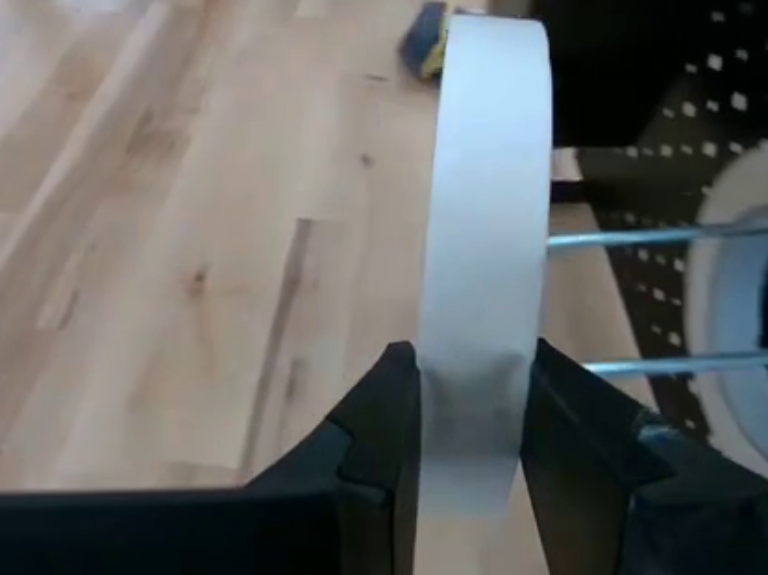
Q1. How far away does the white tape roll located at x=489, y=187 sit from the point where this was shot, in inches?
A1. 3.7

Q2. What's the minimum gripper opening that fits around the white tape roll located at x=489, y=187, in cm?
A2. 1.8

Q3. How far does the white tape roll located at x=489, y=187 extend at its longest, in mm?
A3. 88

